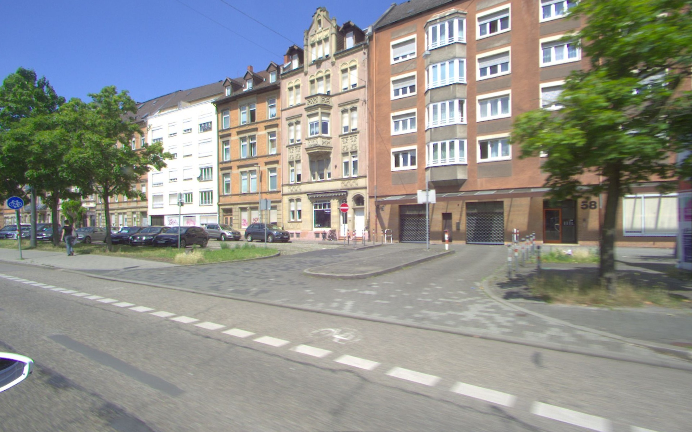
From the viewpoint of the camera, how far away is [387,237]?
2702 centimetres

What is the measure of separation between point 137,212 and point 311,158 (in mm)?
30126

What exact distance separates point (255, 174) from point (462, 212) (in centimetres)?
2214

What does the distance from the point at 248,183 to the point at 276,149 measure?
4.69 meters

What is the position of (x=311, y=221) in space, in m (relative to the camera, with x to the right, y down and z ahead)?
(-3.20, -0.10, 32.64)

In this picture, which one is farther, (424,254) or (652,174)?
(424,254)

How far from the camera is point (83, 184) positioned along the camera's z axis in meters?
20.3

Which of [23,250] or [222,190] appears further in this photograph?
[222,190]

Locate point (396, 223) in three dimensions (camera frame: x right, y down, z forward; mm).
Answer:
(3897, 65, 27535)

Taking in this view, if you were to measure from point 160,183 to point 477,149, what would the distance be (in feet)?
130

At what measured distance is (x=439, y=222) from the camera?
2562 cm

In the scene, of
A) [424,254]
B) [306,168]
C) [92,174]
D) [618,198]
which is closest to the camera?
[618,198]

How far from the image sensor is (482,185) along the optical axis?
23.8 m

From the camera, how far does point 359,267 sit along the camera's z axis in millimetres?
12243

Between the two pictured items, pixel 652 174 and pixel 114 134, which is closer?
pixel 652 174

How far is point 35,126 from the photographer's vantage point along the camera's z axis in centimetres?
1771

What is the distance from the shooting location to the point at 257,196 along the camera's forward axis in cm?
3667

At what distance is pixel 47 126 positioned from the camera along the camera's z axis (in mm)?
18021

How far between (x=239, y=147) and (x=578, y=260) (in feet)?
109

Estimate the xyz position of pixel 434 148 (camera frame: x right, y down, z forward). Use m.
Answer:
(6.38, -5.11, 25.52)

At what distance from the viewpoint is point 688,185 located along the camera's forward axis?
7546 mm

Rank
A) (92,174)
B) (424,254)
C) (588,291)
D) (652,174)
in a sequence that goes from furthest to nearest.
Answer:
(92,174), (424,254), (652,174), (588,291)

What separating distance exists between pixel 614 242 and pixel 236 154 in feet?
120
